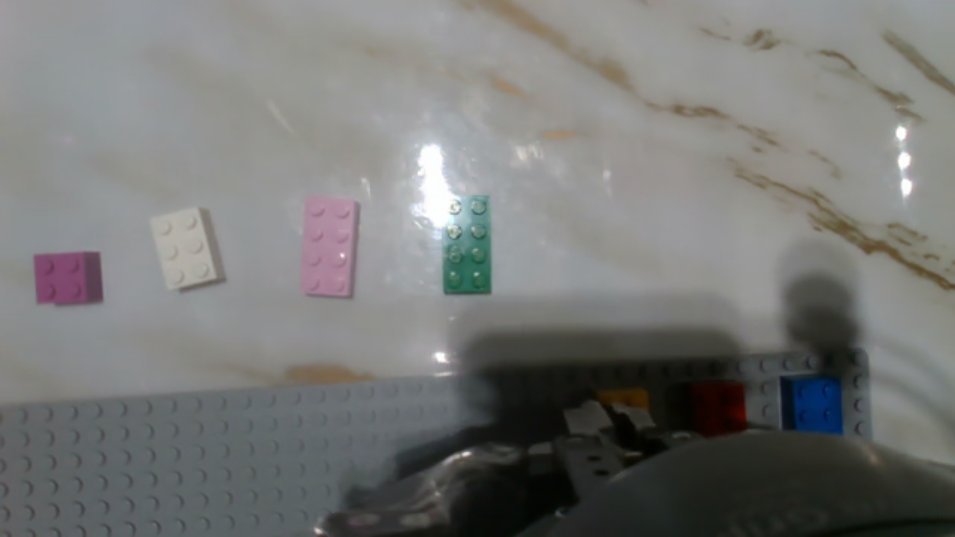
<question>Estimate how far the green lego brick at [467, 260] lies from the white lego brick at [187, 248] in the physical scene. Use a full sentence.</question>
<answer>The straight-line distance between the white lego brick at [187, 248] and the green lego brick at [467, 260] is 9.0 centimeters.</answer>
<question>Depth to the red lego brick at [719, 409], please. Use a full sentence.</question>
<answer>The estimated depth of the red lego brick at [719, 409] from the camera is 22.3 centimeters.</answer>
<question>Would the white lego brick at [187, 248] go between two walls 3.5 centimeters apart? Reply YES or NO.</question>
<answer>YES</answer>
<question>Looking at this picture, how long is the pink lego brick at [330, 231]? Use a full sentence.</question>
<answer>The longest side of the pink lego brick at [330, 231] is approximately 3.1 centimeters.</answer>
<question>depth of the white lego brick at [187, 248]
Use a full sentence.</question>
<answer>The white lego brick at [187, 248] appears at a camera distance of 21.7 centimeters.</answer>
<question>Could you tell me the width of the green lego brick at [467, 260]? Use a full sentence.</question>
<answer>Side to side, the width of the green lego brick at [467, 260] is about 1.5 centimeters.</answer>
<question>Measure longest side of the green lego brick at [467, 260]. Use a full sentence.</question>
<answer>The real-world length of the green lego brick at [467, 260] comes to approximately 3.2 centimeters.</answer>
